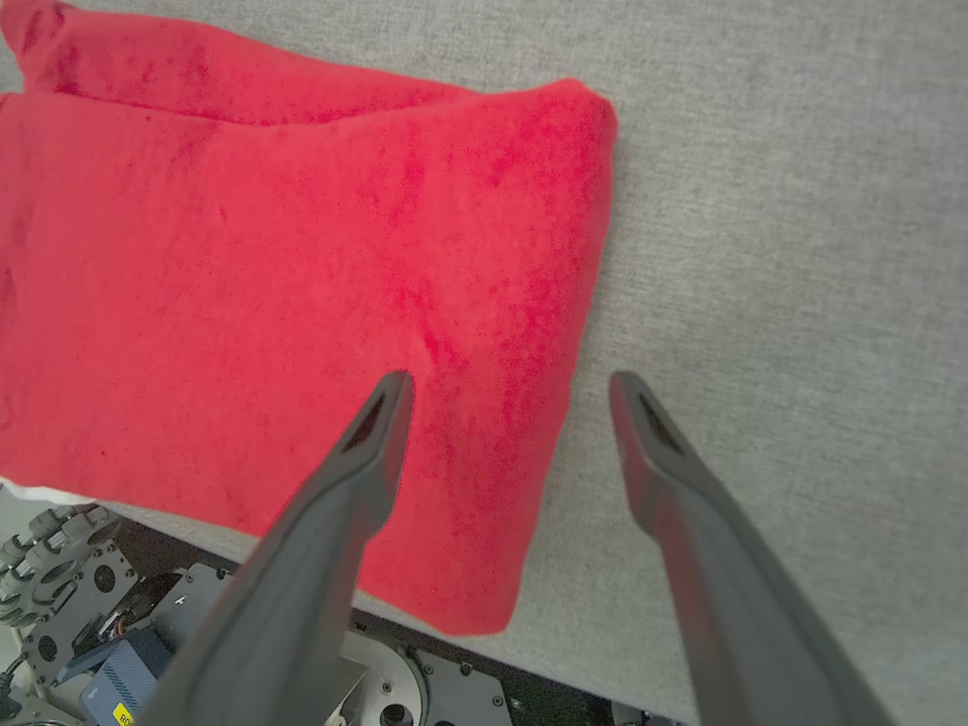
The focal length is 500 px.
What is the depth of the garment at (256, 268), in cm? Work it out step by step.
Real size ~ 15.7 cm
Edge pixels: (202, 519), (303, 58)
Size in pixels = sqrt((303 - 202)**2 + (519 - 58)**2) = 472 px
Distance = focal length * real size / size in pixels = 500 * 15.7 / 472 = 16.6 cm
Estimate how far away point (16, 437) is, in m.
0.169
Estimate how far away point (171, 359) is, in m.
0.163
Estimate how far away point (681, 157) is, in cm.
14.7
